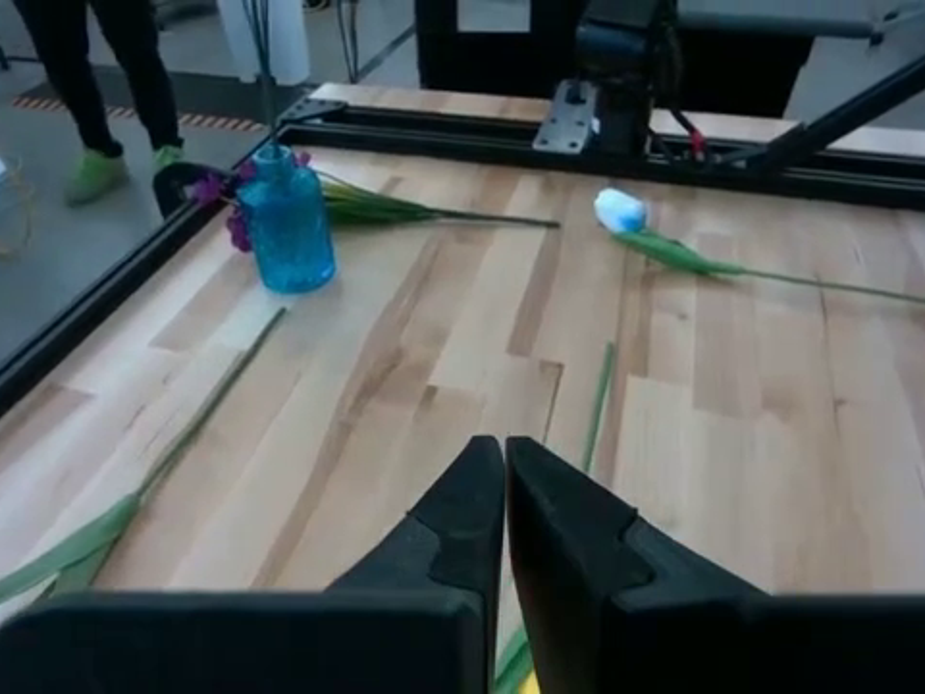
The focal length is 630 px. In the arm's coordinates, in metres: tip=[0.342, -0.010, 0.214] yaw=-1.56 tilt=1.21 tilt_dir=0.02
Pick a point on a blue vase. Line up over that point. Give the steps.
Blue vase: pixel (280, 199)
Where the gripper would land: below the image
Offset right in the image ≈ -0.139 m
Offset up in the image ≈ 0.359 m
Image right, in the arm's axes = (cos(yaw), sin(yaw)) = (cos(-1.56), sin(-1.56)) = (0.011, -1.000)
Image up, in the arm's axes = (-sin(yaw), cos(yaw)) = (1.000, 0.011)
Move = offset right × image right + offset up × image up = -0.139 × (0.011, -1.000) + 0.359 × (1.000, 0.011) = (0.357, 0.143) m
Target = tip + move = (0.342, -0.010) + (0.357, 0.143) = (0.699, 0.133) m
Length of the move = √(0.357² + 0.143²) = 0.385 m
Lined up already (within 0.02 m)? 0.385 ≥ 0.02, so no
